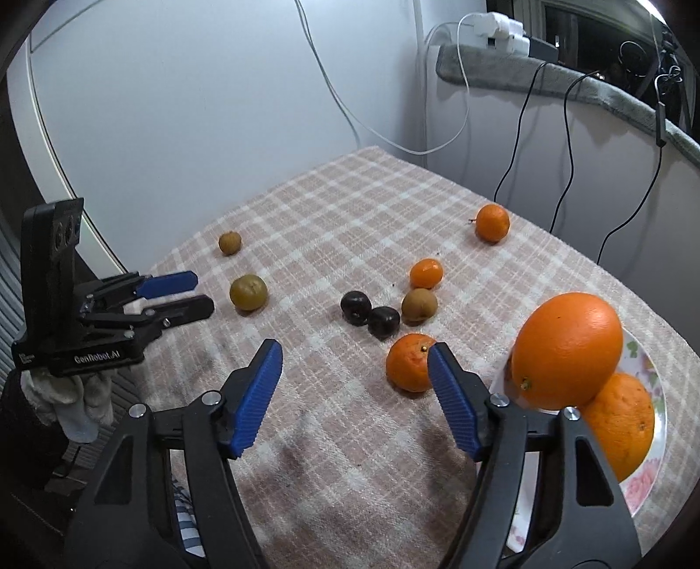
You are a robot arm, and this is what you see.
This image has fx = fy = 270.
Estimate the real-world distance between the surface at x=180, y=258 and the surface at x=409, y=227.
~28.5 centimeters
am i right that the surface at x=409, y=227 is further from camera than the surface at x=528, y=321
yes
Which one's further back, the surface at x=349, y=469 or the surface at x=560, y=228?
the surface at x=560, y=228
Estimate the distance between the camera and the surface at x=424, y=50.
~37.6 centimeters
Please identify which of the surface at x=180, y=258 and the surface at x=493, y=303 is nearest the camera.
the surface at x=493, y=303
